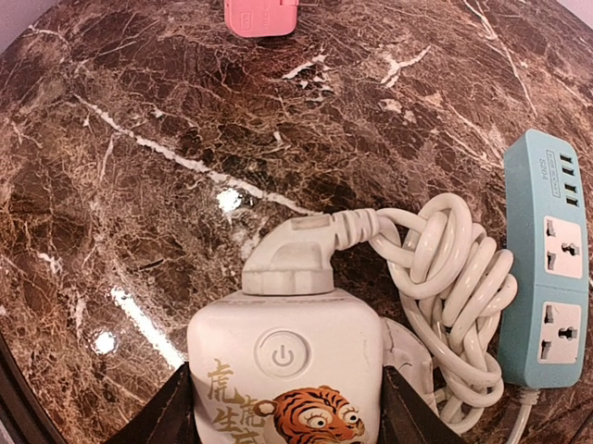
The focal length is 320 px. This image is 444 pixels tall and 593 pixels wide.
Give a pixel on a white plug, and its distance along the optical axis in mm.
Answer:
[290,263], 108 mm

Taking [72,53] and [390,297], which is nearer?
[390,297]

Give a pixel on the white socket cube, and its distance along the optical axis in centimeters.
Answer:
(283, 361), 8.0 centimeters

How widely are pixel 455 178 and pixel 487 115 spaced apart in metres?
0.069

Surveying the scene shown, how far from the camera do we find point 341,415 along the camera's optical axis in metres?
0.077

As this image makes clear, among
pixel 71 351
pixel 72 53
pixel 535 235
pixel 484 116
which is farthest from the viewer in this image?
pixel 72 53

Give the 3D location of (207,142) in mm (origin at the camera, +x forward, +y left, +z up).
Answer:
(202, 54, 53)

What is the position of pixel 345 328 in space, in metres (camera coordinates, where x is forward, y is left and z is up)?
(0.081, -0.015, -0.028)

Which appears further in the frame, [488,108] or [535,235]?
[488,108]

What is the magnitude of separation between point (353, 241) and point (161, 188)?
136mm

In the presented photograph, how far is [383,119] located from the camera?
0.653 ft

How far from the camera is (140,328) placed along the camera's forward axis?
0.169 m

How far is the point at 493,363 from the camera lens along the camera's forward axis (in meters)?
0.114

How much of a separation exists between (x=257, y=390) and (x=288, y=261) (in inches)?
1.78

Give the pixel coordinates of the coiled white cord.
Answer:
(454, 297)

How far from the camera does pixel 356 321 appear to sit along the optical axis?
8.1cm

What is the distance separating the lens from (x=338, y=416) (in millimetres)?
77

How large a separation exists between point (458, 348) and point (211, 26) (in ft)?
0.972

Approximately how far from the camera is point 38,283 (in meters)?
0.180

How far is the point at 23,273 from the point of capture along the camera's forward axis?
183 mm
